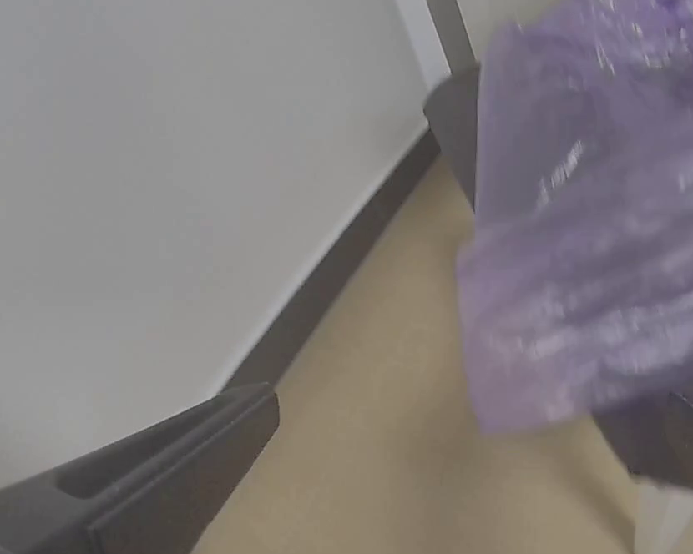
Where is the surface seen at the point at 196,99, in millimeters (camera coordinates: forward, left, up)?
(618, 235, 252)

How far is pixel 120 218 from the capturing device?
579mm

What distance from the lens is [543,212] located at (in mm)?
107

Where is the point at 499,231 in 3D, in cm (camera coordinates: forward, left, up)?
(11.6, -4.3, 1.2)

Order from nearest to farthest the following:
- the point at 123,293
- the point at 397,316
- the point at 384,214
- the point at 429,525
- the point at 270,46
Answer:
the point at 429,525 < the point at 123,293 < the point at 270,46 < the point at 397,316 < the point at 384,214

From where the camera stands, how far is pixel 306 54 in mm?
737

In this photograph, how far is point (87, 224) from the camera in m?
0.548

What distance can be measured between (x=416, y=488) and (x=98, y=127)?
62.0 cm

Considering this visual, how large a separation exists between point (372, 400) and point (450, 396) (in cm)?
12.7

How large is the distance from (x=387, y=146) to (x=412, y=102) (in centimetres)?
13.9

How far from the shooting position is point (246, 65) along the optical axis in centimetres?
65.9

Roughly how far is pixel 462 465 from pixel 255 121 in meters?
0.600

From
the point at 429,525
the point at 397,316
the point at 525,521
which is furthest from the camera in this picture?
the point at 397,316

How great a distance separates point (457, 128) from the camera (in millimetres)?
278

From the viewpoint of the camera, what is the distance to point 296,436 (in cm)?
71.1

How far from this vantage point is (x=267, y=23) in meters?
0.665

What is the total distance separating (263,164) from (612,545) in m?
0.725

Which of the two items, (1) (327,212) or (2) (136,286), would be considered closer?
(2) (136,286)

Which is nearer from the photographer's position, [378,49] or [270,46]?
[270,46]

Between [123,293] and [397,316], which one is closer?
[123,293]

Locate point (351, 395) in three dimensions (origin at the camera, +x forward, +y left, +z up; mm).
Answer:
(717, -3, -192)

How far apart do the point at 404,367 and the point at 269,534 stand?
324mm

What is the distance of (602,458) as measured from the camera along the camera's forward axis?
1.500ft
